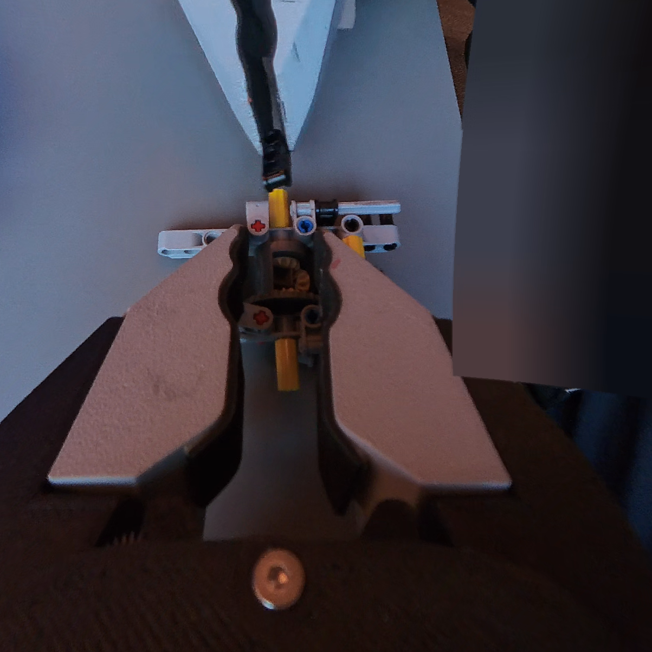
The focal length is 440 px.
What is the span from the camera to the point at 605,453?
23.8 centimetres

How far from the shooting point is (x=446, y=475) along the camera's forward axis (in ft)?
0.229

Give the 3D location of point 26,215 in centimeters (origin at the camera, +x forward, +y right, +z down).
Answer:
(13.8, -10.4, -3.9)

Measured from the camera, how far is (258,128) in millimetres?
142

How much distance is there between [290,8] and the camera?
124mm

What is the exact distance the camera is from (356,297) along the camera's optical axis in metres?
0.101

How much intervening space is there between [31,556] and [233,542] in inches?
1.02

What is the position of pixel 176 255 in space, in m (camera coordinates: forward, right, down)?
(0.150, -0.054, -0.026)

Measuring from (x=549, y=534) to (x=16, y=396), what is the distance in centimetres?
13.8

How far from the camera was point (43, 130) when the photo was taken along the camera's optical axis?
14.5cm

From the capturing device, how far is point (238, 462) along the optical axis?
81 millimetres

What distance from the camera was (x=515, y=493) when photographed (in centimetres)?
6.9

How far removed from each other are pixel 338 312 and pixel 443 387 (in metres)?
0.028

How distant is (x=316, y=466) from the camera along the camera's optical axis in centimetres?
15.6

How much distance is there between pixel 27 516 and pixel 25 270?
0.347 ft

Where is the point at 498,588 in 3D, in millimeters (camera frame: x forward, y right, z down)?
(55, 19, 29)
